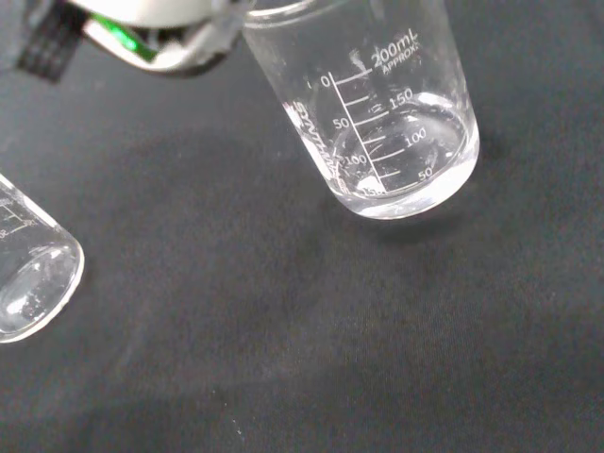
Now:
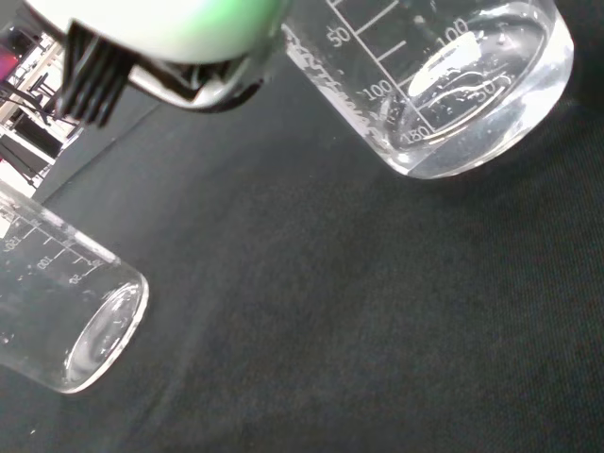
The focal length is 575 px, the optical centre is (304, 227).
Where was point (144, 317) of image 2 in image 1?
[83, 281]
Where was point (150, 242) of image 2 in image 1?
[73, 203]
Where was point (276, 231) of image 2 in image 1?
[226, 227]
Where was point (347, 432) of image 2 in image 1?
[309, 400]
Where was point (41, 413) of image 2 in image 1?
out of view
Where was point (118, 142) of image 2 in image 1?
out of view
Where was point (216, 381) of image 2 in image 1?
[180, 350]
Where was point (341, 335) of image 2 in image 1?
[298, 328]
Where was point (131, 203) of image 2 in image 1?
[35, 153]
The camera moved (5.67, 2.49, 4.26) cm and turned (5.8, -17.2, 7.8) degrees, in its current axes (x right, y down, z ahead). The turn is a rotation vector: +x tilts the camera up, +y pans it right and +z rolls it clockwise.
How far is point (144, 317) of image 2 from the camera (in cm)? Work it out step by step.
Match in image 1: (83, 281)
Lens distortion: small
Corrected for the turn = (83, 281) rotated by (-5.8, 17.2, -7.8) degrees = (276, 352)
Disparity in x = 276 - 144 = 132 px
Pixels from centre = 276 - 304 = -28 px
Depth = (focal length * move right - pixels from centre * move ahead) / disparity = (575 * 5.67 - (-28) * 4.26) / 132 = (3260.25 - (-119.28)) / 132 = 3379.53 / 132 = 25.6 cm
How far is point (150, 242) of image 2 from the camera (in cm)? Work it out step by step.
Match in image 1: (73, 203)
Lens distortion: small
Corrected for the turn = (73, 203) rotated by (-5.8, 17.2, -7.8) degrees = (259, 279)
Disparity in x = 259 - 150 = 109 px
Pixels from centre = 259 - 304 = -45 px
Depth = (focal length * move right - pixels from centre * move ahead) / disparity = (575 * 5.67 - (-45) * 4.26) / 109 = (3260.25 - (-191.7)) / 109 = 3451.95 / 109 = 31.7 cm
